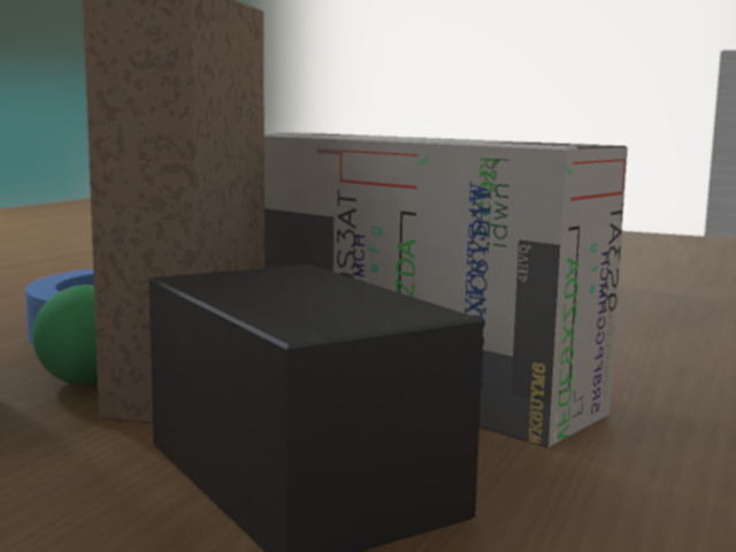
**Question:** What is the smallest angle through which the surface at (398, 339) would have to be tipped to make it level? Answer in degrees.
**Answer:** 89°

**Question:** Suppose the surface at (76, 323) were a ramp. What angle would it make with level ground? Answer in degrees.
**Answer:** 63°

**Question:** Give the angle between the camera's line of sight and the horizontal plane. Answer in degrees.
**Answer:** 10°

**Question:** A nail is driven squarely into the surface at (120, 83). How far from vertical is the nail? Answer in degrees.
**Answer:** 90°

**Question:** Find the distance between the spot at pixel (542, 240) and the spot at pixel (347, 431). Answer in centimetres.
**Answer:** 10.7 centimetres

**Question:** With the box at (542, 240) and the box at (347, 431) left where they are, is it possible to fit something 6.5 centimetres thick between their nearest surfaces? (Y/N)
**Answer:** N

